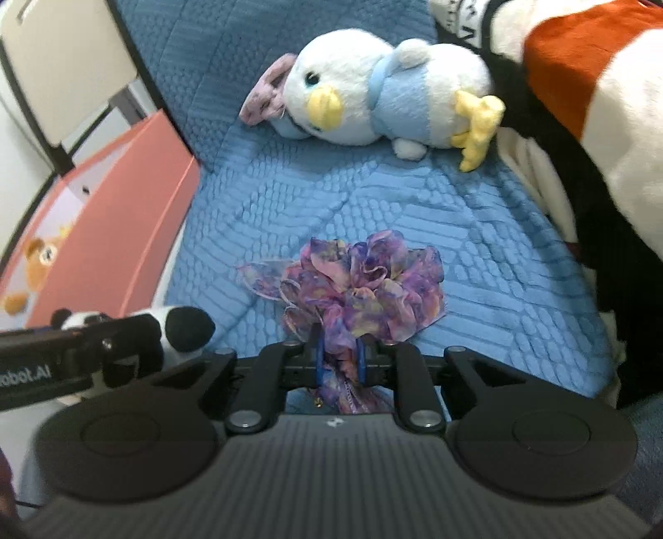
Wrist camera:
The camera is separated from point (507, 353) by 15.0 centimetres.
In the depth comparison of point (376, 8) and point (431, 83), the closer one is point (431, 83).
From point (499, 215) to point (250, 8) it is 33.4 centimetres.
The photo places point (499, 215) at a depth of 21.1 centimetres.
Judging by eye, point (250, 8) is 24.6 centimetres from the camera.
